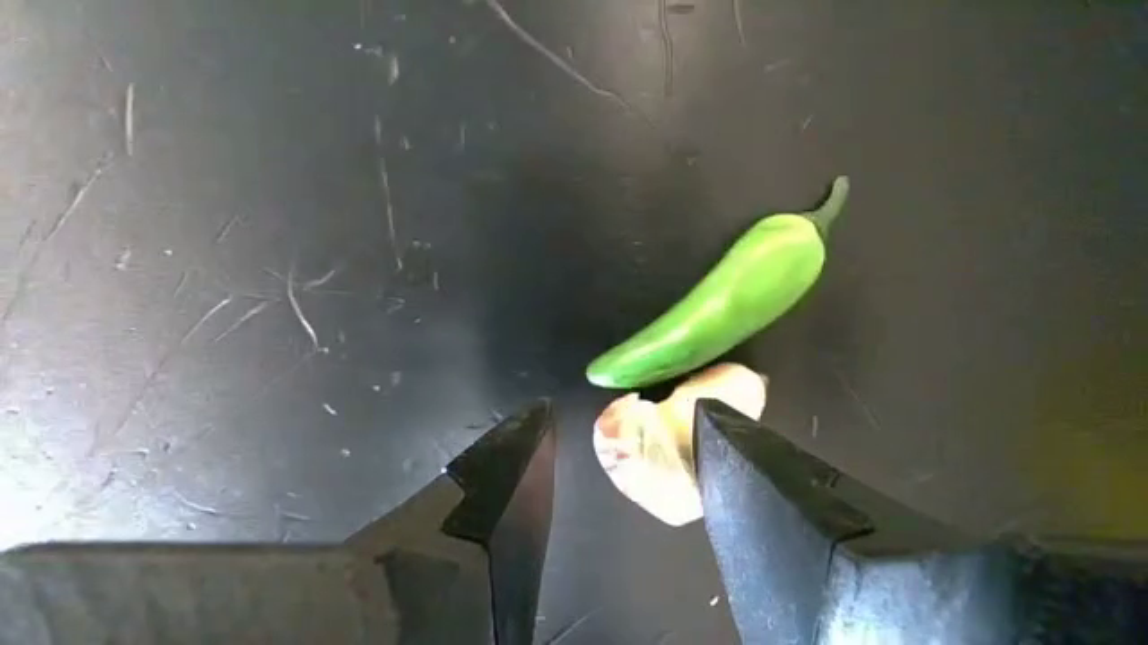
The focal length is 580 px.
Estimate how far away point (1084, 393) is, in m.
0.119
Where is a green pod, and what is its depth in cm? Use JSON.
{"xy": [763, 276], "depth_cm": 10.5}
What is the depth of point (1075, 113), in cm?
10.8
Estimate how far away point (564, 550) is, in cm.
13.0
